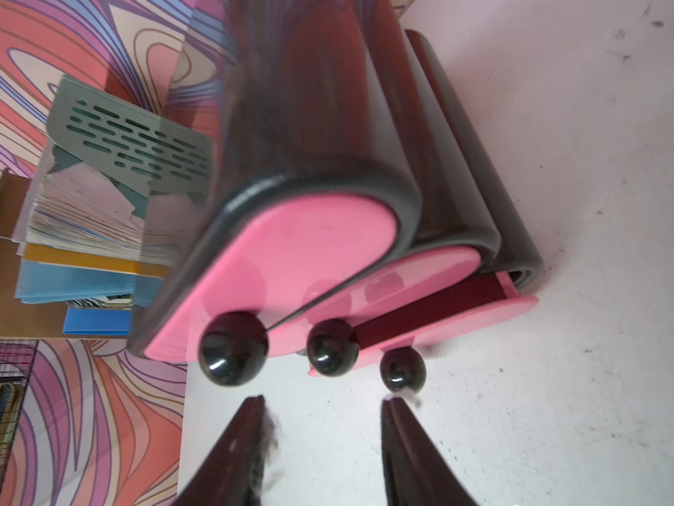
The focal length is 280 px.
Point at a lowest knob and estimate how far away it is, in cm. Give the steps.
Position in the image: (402, 368)
Endpoints: (380, 369), (426, 369)
Span in the image = 426 - 380 = 46 px
Actual span ≈ 2.9 cm
Distance from the camera = focal length · actual span / span in the image = 280 · 2.9 / 46 = 17.7 cm
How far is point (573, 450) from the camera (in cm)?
14.8
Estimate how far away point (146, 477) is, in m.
0.594
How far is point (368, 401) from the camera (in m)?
0.254
